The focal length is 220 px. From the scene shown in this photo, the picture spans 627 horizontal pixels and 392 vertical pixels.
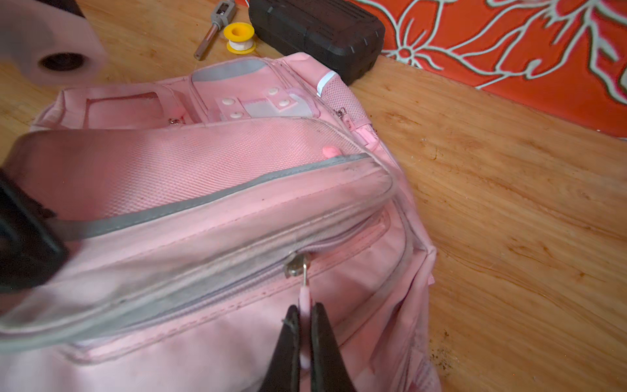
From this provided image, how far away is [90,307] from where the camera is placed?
81 millimetres

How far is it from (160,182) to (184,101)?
191 mm

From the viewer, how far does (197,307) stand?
0.095 metres

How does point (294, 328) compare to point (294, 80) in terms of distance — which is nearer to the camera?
point (294, 328)

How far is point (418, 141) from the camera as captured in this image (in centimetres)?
34.1

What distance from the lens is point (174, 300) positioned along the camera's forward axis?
0.090 metres

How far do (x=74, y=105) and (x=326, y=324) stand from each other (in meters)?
0.331

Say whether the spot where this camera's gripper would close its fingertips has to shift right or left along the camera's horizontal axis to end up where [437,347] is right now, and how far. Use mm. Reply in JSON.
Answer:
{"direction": "right", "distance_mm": 128}

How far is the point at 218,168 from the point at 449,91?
440 mm

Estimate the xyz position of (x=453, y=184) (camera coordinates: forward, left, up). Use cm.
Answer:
(30.6, -20.6, 0.6)

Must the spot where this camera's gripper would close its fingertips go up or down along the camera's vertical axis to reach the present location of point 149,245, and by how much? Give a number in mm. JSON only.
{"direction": "up", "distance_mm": 26}

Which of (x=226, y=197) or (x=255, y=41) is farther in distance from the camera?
(x=255, y=41)

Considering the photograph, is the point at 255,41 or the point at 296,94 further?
the point at 255,41

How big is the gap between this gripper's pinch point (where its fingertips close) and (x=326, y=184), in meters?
0.076

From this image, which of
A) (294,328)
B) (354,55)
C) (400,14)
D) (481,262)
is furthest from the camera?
(400,14)

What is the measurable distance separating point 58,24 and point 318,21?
13.67 inches

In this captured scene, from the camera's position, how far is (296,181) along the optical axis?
14.3cm

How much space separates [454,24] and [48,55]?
53.0 centimetres

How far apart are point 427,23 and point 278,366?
1.760ft

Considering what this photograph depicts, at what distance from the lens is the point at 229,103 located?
0.291 m

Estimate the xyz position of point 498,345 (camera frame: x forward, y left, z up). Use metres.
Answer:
(0.216, -0.190, -0.145)

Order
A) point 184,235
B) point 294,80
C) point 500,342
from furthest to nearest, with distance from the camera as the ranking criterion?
1. point 294,80
2. point 500,342
3. point 184,235

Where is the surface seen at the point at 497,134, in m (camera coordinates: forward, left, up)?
(0.358, -0.312, 0.084)

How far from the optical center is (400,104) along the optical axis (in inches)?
15.03

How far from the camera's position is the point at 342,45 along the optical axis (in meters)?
0.341

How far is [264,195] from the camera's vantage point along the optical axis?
13.0 centimetres

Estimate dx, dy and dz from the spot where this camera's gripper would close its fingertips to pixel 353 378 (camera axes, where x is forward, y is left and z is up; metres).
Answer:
(0.050, -0.032, -0.066)
